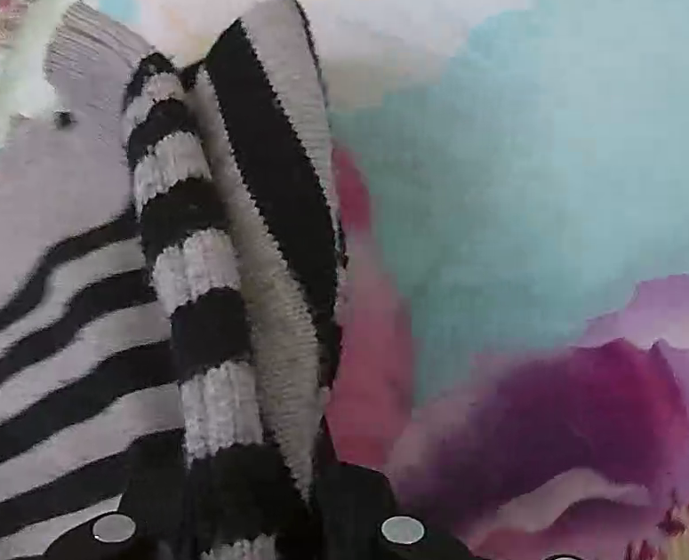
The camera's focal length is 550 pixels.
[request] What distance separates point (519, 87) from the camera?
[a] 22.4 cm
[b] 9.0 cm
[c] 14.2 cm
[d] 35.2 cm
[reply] c
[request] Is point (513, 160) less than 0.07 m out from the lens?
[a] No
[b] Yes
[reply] a
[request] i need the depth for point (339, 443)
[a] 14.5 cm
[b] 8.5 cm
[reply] a
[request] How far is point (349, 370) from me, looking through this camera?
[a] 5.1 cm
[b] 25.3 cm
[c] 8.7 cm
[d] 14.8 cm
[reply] d
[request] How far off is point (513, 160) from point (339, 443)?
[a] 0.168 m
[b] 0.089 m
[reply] b
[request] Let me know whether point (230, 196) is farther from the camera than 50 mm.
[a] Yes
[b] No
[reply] a
